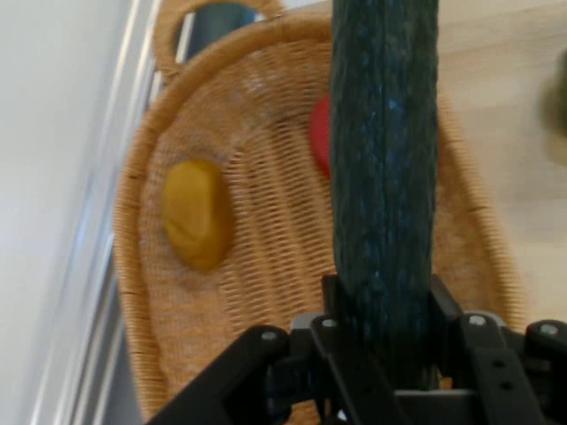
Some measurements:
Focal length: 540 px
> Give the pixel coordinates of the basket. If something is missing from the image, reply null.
(266, 292)
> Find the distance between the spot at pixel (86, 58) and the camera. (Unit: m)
It's roughly 0.612 m from the lens.
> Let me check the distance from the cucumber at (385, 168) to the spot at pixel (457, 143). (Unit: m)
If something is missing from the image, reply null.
About 0.201 m.
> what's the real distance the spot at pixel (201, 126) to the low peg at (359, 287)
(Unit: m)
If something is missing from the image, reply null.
null
